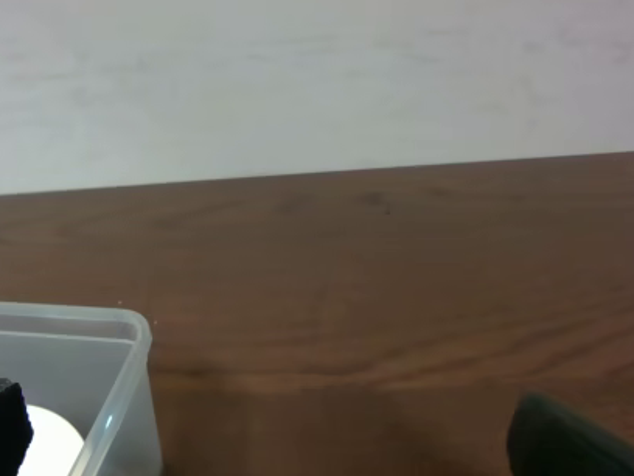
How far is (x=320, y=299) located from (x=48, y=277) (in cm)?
24.9

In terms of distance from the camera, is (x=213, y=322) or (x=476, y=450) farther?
(x=213, y=322)

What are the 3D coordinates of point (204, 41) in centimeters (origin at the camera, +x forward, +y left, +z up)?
(51.8, 11.8, 20.6)

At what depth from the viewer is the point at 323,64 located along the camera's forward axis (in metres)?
0.545

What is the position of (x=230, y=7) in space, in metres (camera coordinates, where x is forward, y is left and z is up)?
(0.505, 0.088, 0.234)

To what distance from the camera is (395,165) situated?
614 millimetres

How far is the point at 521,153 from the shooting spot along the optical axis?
2.042ft

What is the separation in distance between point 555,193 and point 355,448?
0.381 metres

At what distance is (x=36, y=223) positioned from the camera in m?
0.527

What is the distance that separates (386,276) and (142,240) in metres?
0.240

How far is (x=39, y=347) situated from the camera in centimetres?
24.0

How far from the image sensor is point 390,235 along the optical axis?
484mm

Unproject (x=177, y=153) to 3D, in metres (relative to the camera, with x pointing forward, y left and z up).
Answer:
(0.580, 0.164, 0.100)

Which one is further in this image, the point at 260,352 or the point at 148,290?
the point at 148,290

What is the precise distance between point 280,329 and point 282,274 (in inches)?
2.76

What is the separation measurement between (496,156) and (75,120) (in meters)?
0.491

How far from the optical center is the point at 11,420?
0.085 meters

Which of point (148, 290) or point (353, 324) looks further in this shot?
point (148, 290)

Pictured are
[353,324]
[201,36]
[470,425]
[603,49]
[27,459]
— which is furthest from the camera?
[603,49]

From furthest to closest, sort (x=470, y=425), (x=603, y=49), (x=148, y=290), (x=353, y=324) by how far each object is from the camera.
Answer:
(x=603, y=49) > (x=148, y=290) > (x=353, y=324) > (x=470, y=425)

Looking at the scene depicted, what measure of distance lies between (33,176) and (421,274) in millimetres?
464

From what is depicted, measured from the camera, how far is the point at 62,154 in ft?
1.855

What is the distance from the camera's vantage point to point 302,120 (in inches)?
22.58
